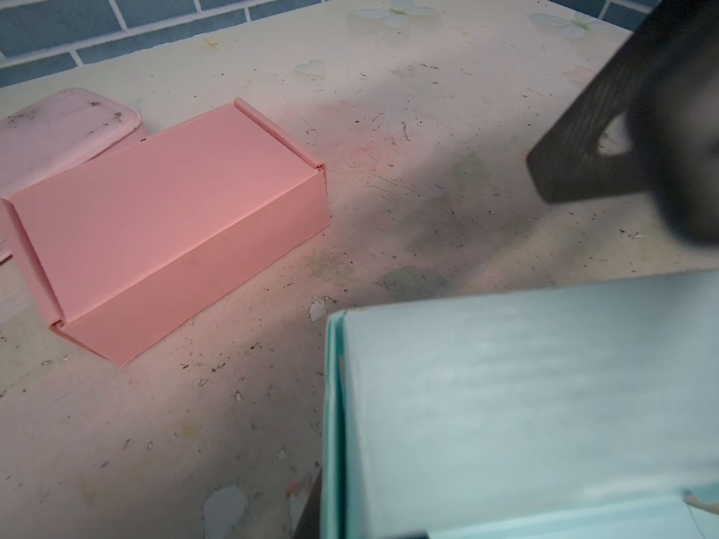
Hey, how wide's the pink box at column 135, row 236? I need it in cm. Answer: Somewhere near 10.9 centimeters.
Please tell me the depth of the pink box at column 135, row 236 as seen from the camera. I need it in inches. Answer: It's about 6.1 inches away.
